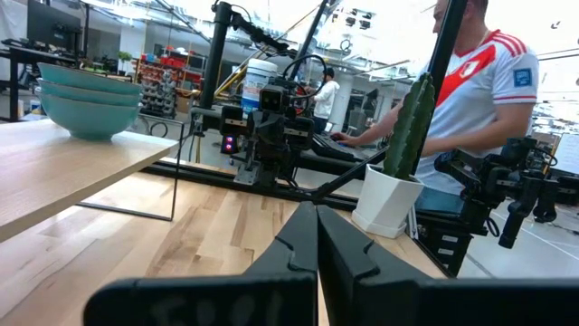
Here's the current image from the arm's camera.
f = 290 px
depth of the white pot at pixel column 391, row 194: 0.731 meters
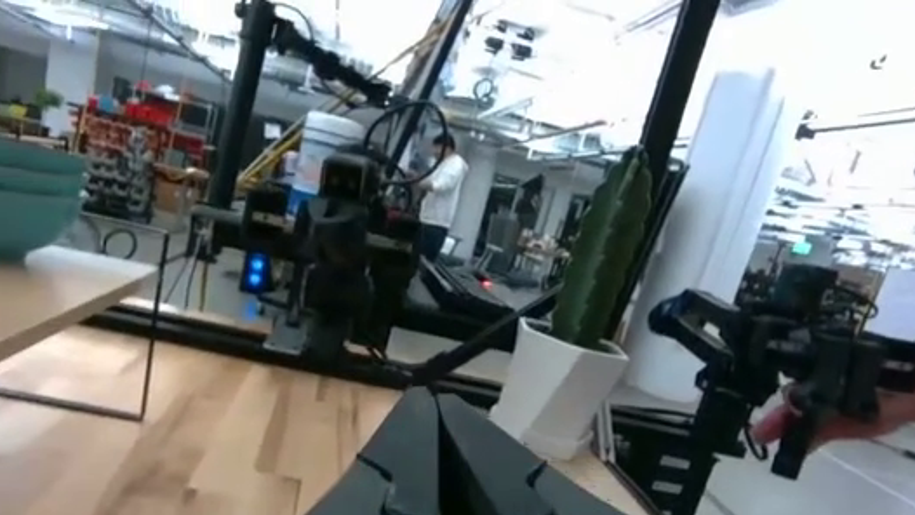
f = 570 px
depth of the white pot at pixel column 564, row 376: 0.737 meters
